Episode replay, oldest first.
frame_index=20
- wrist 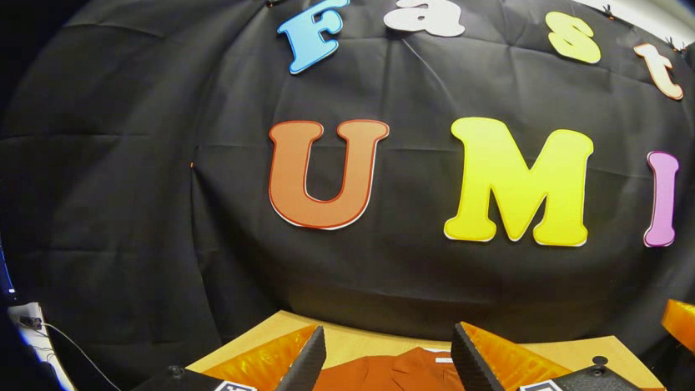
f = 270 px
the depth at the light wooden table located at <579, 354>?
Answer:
Maybe 36.1 centimeters.
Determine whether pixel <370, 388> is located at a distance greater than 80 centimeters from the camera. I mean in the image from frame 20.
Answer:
no
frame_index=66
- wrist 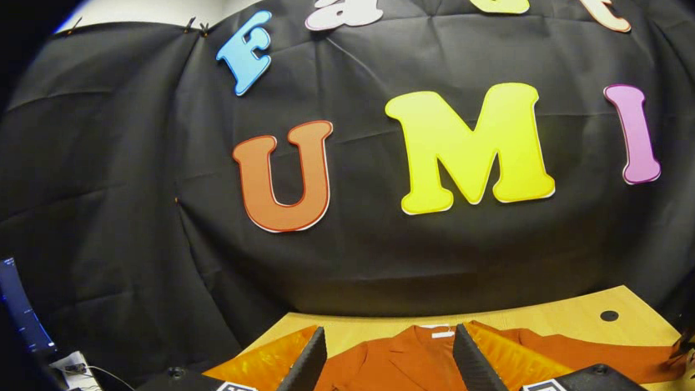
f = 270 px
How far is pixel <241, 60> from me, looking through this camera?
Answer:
Maybe 74.1 centimeters.
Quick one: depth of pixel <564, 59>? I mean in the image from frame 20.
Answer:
It's 44.3 centimeters away.
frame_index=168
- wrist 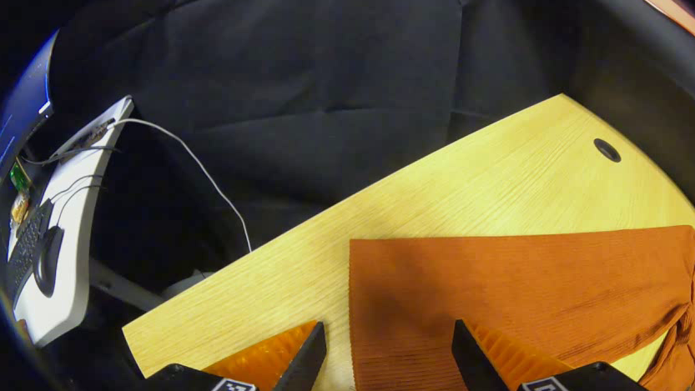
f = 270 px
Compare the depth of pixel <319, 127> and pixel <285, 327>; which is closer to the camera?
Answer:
Pretty sure it's pixel <285, 327>.
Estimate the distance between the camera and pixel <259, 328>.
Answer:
Approximately 14.5 centimeters.
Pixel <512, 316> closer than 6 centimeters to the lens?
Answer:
no
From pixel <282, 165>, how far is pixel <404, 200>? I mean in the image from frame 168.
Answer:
About 46.9 centimeters.
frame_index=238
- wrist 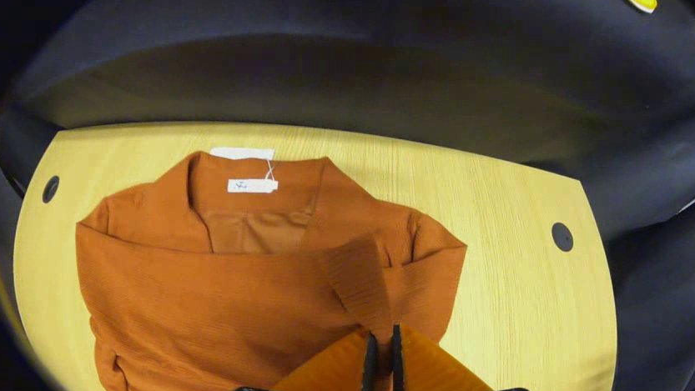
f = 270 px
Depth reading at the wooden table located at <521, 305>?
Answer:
That's 22.8 centimeters.
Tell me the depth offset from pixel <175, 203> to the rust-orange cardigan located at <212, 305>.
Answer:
My estimate is -5.4 centimeters.
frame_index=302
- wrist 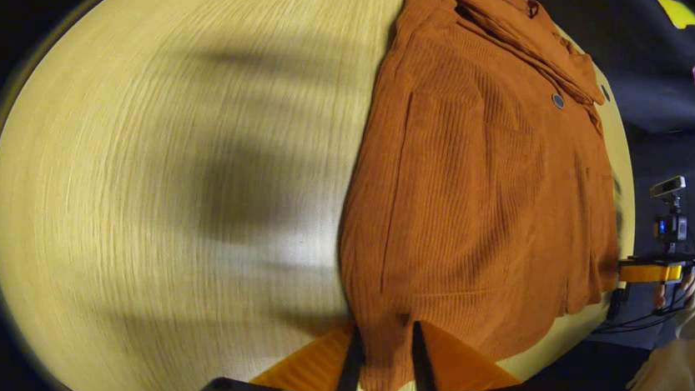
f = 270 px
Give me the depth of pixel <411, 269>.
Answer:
13.6 centimeters or so.
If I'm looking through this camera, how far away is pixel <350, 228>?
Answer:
Maybe 13.3 centimeters.
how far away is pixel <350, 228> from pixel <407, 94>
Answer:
Just about 9.8 centimeters.
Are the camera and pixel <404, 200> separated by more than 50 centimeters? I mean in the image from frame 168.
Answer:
no
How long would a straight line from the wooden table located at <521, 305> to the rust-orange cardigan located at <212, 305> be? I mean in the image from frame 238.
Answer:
Approximately 31.8 centimeters.
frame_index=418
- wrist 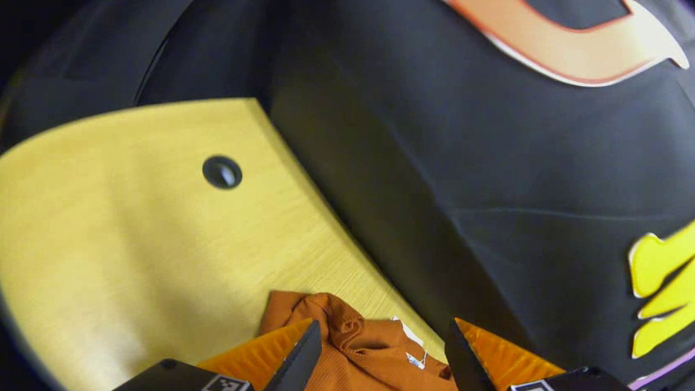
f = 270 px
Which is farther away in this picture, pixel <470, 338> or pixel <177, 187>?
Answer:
Pixel <177, 187> is the more distant one.
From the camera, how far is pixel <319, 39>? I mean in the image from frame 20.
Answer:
Looks like 68.8 centimeters.
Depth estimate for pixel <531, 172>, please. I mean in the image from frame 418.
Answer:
Pixel <531, 172> sits about 23.1 centimeters away.
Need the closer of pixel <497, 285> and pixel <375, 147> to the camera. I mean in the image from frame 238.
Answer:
Pixel <497, 285>.
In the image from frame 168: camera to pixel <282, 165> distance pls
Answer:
The depth is 62.3 centimeters.
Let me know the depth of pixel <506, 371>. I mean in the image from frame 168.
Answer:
That's 6.8 centimeters.
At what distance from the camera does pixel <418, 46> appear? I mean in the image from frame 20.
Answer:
It's 58.6 centimeters away.
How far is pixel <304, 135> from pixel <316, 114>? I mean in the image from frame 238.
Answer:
Estimated: 3.5 centimeters.
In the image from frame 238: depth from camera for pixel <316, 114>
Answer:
I'd estimate 31.1 centimeters.
